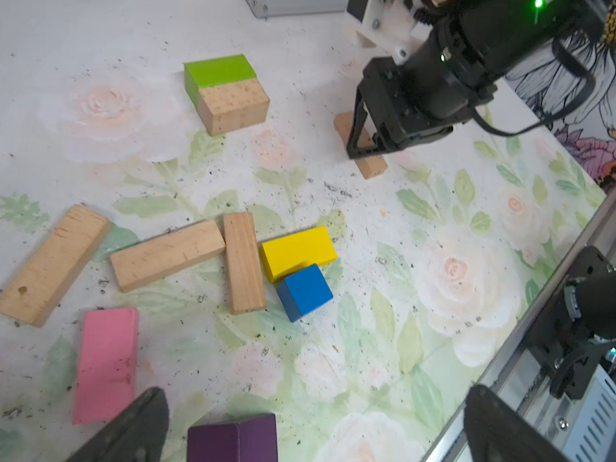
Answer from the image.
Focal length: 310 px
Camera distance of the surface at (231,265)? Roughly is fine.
24cm.

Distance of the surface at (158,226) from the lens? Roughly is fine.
26cm.

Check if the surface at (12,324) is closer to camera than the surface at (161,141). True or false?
True.

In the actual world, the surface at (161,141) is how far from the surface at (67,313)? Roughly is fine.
15cm.

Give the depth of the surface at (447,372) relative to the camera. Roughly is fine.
28cm.

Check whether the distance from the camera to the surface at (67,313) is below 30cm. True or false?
True.

